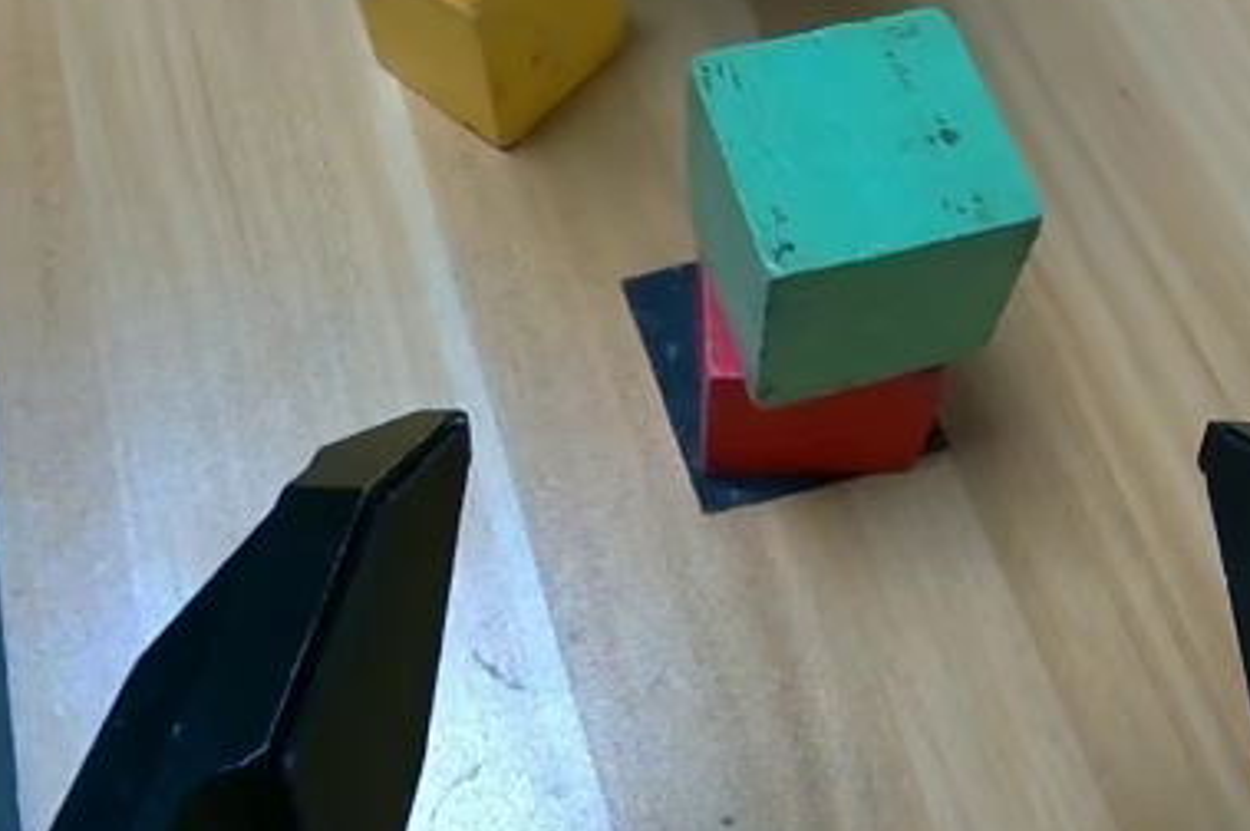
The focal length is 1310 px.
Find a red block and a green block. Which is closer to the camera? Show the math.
Red block: pixel (859, 430), depth ≈ 23.9 cm
Green block: pixel (859, 183), depth ≈ 19.0 cm
Comparison: 19.0 < 23.9
Closer: green block
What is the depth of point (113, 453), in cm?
24.8
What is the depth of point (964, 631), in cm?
24.1
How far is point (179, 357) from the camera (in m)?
0.258
